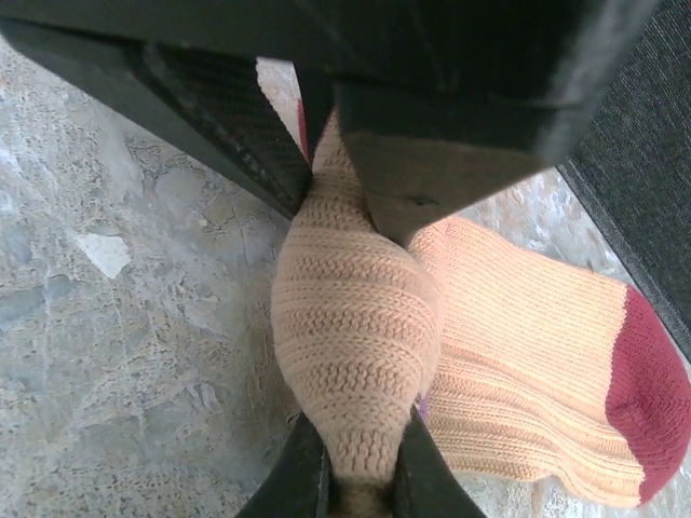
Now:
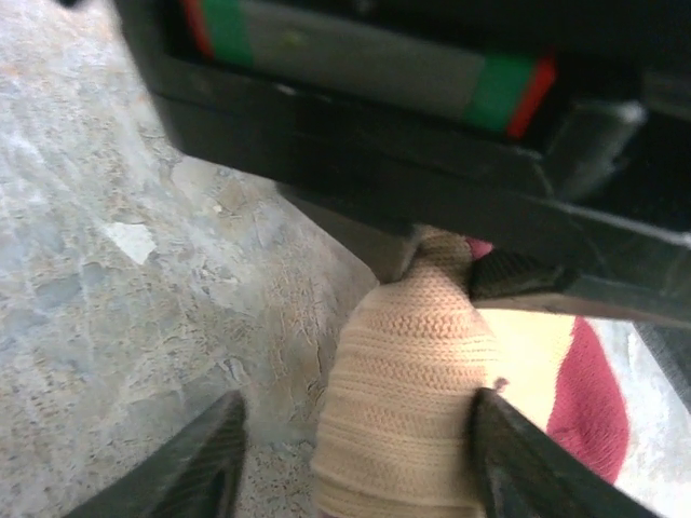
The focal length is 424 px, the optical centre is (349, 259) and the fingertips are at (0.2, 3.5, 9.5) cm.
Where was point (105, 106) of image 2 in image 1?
[92, 116]
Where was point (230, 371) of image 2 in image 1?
[200, 398]
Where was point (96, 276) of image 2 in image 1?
[62, 289]
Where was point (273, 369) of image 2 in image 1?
[250, 398]
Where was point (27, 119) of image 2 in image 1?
[9, 128]
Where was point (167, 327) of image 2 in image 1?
[134, 346]
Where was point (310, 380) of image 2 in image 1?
[291, 412]
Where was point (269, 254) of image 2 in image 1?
[256, 272]
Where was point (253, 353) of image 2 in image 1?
[228, 379]
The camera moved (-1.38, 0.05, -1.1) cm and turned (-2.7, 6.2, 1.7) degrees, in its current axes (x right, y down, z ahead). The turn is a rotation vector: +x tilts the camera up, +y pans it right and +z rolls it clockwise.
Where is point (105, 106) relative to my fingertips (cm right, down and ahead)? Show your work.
Same point in image 1: (92, 116)
Lens distortion: small
Corrected for the turn = (92, 116) rotated by (2.7, -6.2, -1.7) degrees = (14, 90)
Shift in x = 14 − 105 = -91 px
Pixels from centre = 14 − 349 = -335 px
Depth = (focal length × move right − pixels from centre × move ahead) / shift = (424 × (-1.38) − (-335) × (-1.1)) / (-91) = (-585.12 − 368.5) / (-91) = -953.62 / (-91) = 10.5 cm
Right of the camera = (x − centre x) × depth / focal length = (105 − 349) × 10.5 / 424 = -6.0 cm
Down from the camera = (y − centre y) × depth / focal length = (106 − 259) × 10.5 / 424 = -3.8 cm
From the fingertips = (right, down, depth) − fingertips = (-6.0, -3.8, 10.5) − (0.2, 3.5, 9.5) = (-6.2, -7.3, 1.0) cm
Between the fingers? no
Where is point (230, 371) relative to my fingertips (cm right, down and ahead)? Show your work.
Same point in image 1: (200, 398)
Lens distortion: small
Corrected for the turn = (200, 398) rotated by (2.7, -6.2, -1.7) degrees = (153, 387)
Shift in x = 153 − 230 = -77 px
Pixels from centre = 153 − 349 = -196 px
Depth = (focal length × move right − pixels from centre × move ahead) / shift = (424 × (-1.38) − (-196) × (-1.1)) / (-77) = (-585.12 − 215.6) / (-77) = -800.72 / (-77) = 10.4 cm
Right of the camera = (x − centre x) × depth / focal length = (230 − 349) × 10.4 / 424 = -2.9 cm
Down from the camera = (y − centre y) × depth / focal length = (371 − 259) × 10.4 / 424 = 2.7 cm
From the fingertips = (right, down, depth) − fingertips = (-2.9, 2.7, 10.4) − (0.2, 3.5, 9.5) = (-3.1, -0.8, 0.9) cm
Between the fingers? maybe
